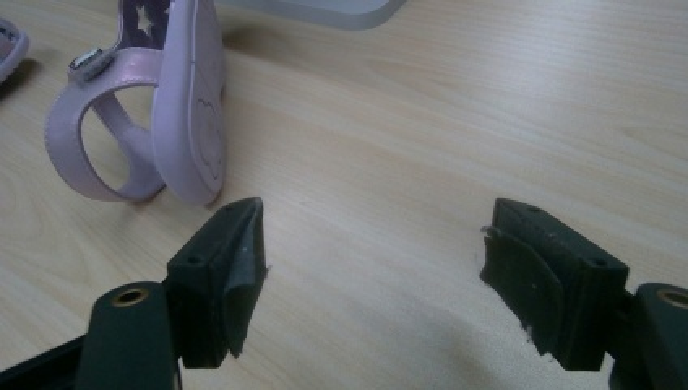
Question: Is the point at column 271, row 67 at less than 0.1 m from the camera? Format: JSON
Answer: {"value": false}

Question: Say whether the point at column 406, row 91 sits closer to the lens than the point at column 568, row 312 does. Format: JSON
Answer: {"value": false}

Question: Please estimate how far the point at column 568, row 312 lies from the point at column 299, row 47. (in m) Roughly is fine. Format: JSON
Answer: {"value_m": 0.24}

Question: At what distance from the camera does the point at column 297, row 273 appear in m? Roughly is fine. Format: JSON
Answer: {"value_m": 0.15}

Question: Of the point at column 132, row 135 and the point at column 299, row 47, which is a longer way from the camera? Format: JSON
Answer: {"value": "point at column 299, row 47"}

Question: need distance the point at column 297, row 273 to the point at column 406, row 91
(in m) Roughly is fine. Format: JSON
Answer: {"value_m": 0.13}

